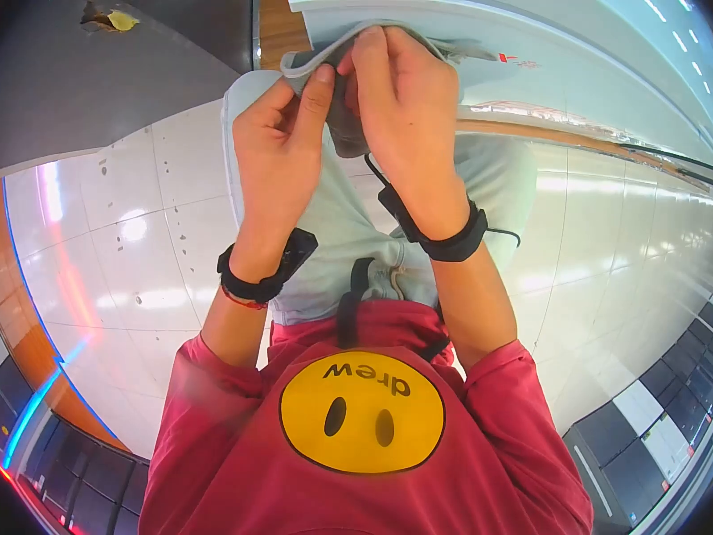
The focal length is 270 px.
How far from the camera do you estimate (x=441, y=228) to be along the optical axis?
20.9 cm

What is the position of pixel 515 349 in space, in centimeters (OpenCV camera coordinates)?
(18.5, 9.8, 27.0)

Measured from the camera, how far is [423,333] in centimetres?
45.8

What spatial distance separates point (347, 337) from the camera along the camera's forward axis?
1.341 ft

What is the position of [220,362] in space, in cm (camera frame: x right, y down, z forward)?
(-15.9, 11.2, 27.8)

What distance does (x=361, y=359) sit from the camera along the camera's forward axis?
0.339 m

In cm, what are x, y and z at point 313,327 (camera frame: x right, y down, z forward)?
(-7.3, 10.1, 45.0)

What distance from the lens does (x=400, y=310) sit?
1.514 feet

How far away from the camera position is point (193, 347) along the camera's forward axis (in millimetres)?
283

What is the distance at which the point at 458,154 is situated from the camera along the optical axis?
1.777ft

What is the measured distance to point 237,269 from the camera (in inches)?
8.91

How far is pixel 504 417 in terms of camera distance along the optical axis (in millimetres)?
213
